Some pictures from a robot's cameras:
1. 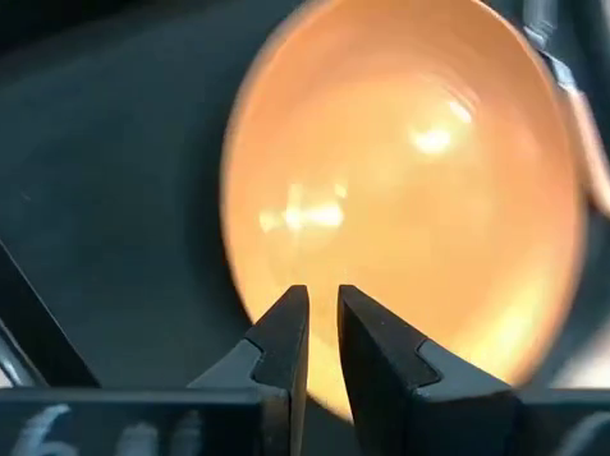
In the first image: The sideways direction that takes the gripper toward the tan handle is right.
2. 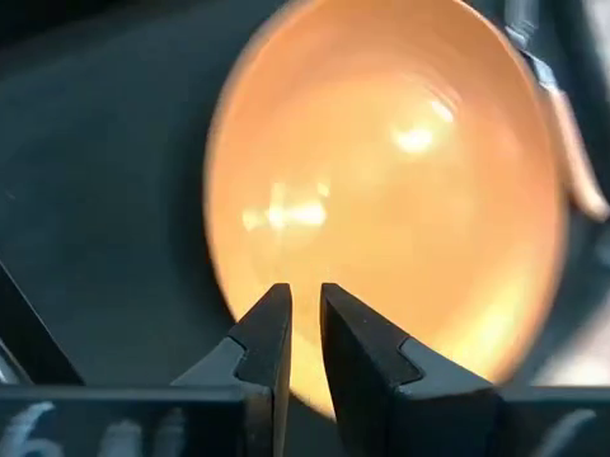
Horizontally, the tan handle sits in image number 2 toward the right.
